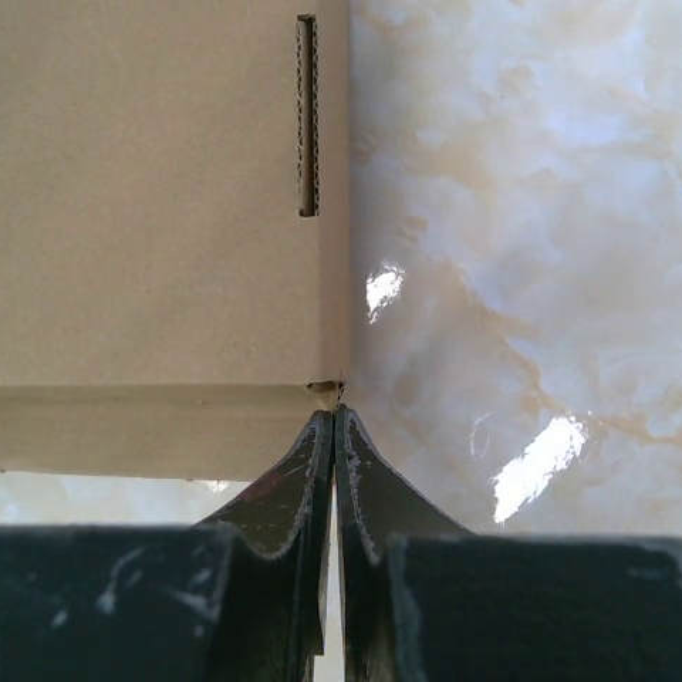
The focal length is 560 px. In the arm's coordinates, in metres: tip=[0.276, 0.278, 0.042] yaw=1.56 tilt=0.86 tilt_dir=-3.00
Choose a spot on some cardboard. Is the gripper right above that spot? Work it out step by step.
Cardboard: pixel (124, 178)
Spot straight below the gripper: (352, 406)
Gap right in the image ≈ -0.053 m
Gap up in the image ≈ 0.062 m
Image right, in the arm's axes = (cos(yaw), sin(yaw)) = (cos(1.56), sin(1.56)) = (0.011, 1.000)
Image up, in the arm's axes = (-sin(yaw), cos(yaw)) = (-1.000, 0.011)
Move = gap right × image right + gap up × image up = -0.053 × (0.011, 1.000) + 0.062 × (-1.000, 0.011) = (-0.063, -0.052) m
Target = tip + move = (0.276, 0.278) + (-0.063, -0.052) = (0.213, 0.226) m
Length of the move = √((-0.063)² + (-0.052)²) = 0.082 m
Lined up (within 0.02 m)? 0.082 ≥ 0.02, so no
